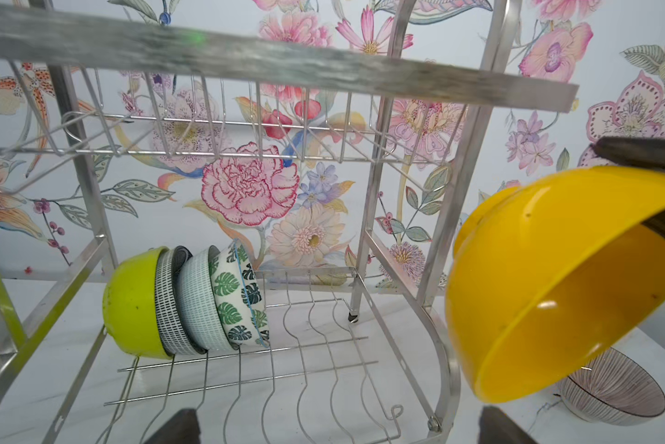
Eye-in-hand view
From the camera's view, relative to the orange-yellow bowl at [561, 274], the leaf-print bowl at [238, 299] is on the left.
As viewed by the camera, the gripper fingers sit, relative to the dish rack at [75, 44], on the right.
toward the orange-yellow bowl at [561, 274], the camera-relative depth direction for the leaf-print bowl at [238, 299]: closer
